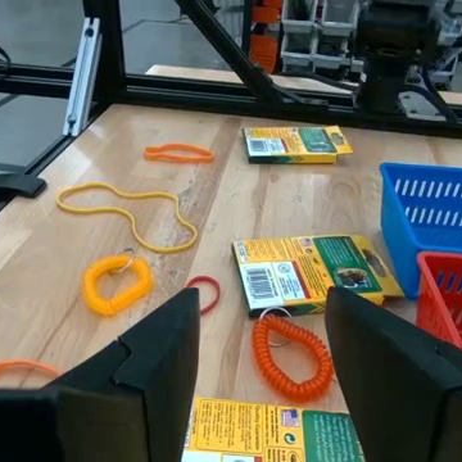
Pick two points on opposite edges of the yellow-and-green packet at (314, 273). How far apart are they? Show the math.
Real size ≈ 11.3 cm
Edges: (240, 278), (388, 270)
Size in pixels = √((388 − 240)² + (278 − 270)²) = 148 px
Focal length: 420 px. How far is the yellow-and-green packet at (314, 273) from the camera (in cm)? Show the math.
Distance = focal length × real size / size in pixels = 420 × 11.3 / 148 = 32.1 cm
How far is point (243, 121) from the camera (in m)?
0.545
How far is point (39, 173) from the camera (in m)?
0.420
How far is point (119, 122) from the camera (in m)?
0.528
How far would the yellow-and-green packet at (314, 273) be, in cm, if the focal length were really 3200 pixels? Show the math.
Distance = focal length × real size / size in pixels = 3200 × 11.3 / 148 = 244.3 cm
